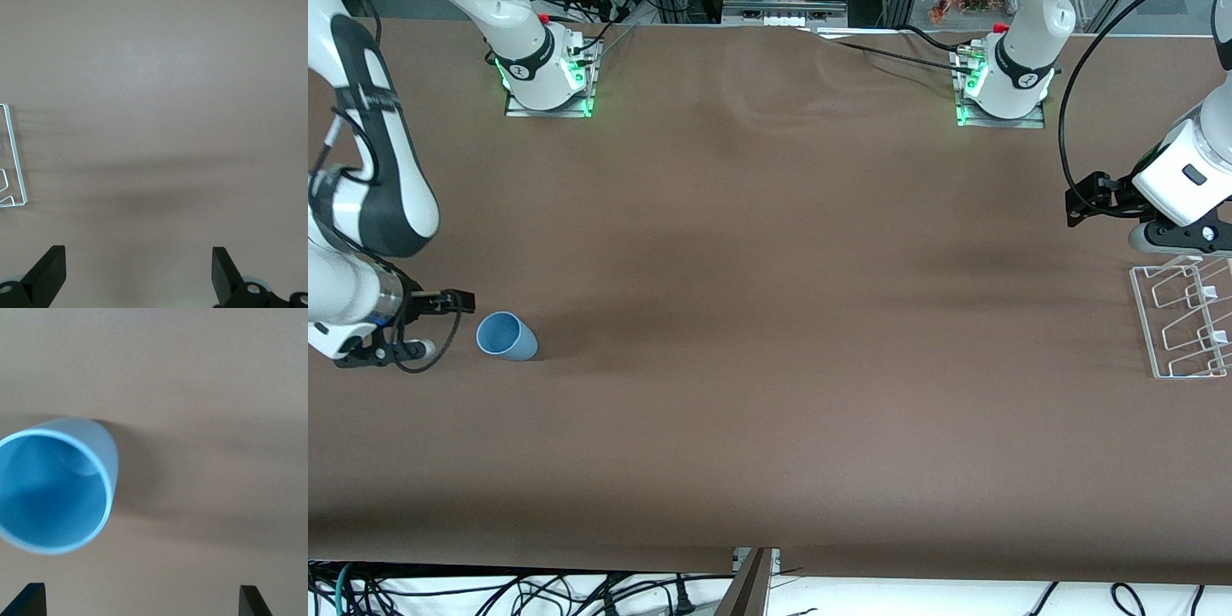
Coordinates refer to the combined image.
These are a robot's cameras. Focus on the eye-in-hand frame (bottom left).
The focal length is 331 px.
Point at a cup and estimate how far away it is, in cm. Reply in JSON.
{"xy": [50, 487], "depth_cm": 26.6}
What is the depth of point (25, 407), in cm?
27.7
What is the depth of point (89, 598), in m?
0.343
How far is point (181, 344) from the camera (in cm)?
26.2
